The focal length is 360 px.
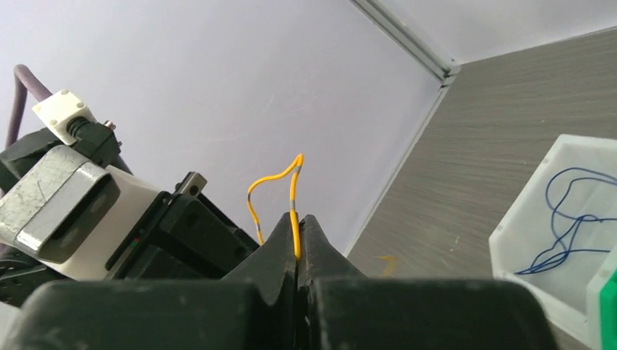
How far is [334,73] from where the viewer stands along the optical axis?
810mm

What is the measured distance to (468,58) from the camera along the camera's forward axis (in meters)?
0.794

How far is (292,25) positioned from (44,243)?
0.722 m

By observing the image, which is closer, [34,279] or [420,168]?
[34,279]

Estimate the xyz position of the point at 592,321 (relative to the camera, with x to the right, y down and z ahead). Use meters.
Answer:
(0.239, 0.124, 0.304)

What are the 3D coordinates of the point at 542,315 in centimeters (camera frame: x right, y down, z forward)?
(2.2, 1.3, 3.3)

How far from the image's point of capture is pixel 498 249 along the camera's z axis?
1.305 feet

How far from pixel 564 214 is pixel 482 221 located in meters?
0.127

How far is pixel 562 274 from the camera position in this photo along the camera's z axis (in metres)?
0.392

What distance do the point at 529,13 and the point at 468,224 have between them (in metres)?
0.364

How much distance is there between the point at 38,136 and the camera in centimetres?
21.5

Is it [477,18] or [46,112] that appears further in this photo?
[477,18]

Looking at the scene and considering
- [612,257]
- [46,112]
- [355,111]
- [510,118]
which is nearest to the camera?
[46,112]

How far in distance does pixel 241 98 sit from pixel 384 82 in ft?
1.103

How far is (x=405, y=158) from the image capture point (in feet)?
2.618

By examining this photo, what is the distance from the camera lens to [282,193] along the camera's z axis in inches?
31.67

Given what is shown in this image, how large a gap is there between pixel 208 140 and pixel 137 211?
22.40 inches

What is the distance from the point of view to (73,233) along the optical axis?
0.484 ft

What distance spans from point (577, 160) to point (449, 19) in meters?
0.447

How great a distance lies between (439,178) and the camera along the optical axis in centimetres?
65.7

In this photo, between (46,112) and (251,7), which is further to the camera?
(251,7)

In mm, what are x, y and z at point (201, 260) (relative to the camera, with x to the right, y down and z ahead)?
(-56, 45, 190)

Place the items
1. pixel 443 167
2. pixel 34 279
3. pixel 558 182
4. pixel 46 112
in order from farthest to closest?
pixel 443 167 → pixel 558 182 → pixel 34 279 → pixel 46 112
